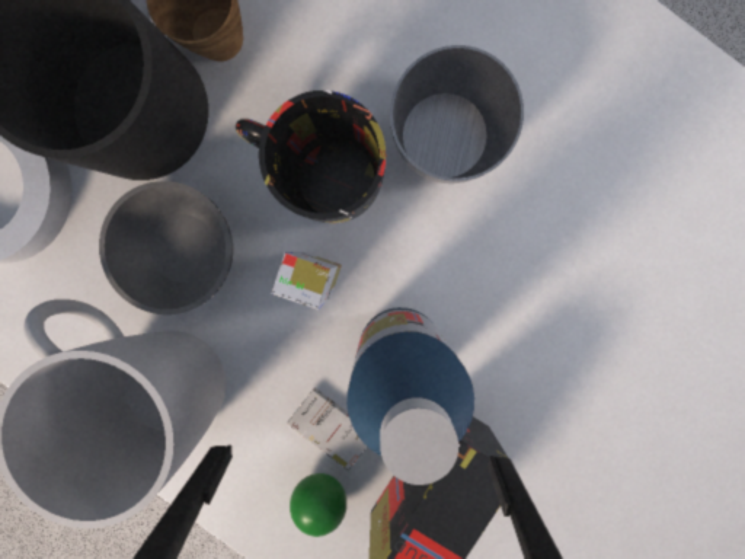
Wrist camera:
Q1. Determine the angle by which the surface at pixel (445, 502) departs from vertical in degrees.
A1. 90

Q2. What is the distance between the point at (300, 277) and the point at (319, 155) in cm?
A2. 11.2

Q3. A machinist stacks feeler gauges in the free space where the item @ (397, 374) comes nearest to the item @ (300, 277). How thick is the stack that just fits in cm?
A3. 3.4

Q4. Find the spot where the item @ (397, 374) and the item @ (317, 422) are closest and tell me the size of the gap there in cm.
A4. 3.2

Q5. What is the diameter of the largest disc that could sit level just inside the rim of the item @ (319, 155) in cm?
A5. 6.5

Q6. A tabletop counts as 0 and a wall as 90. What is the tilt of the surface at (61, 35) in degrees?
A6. 90

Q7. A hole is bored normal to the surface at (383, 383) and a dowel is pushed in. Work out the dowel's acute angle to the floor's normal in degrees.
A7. 62

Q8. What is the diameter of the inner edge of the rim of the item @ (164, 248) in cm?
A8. 8.5

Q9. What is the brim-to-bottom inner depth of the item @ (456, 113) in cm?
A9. 5.6

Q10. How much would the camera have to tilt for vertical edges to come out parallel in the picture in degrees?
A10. 86

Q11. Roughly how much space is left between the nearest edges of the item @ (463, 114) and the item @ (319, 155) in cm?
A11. 0.9

